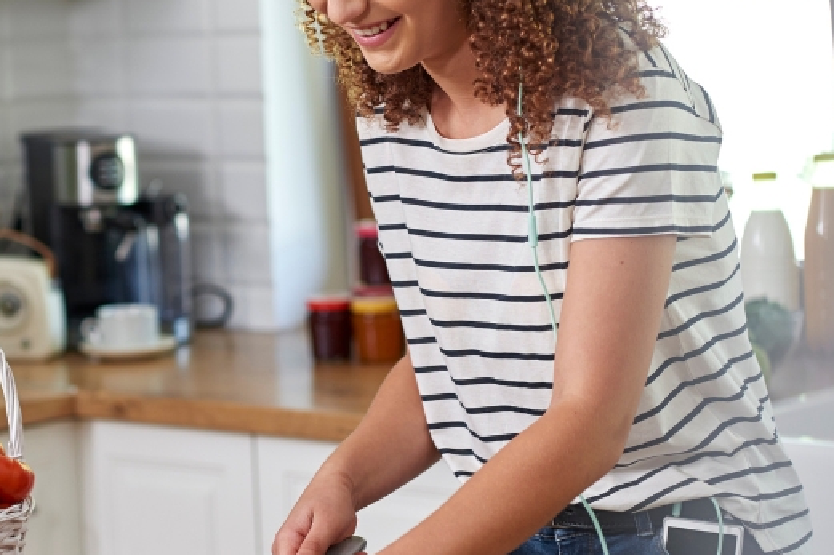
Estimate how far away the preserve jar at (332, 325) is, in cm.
280.3
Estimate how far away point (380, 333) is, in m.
2.775
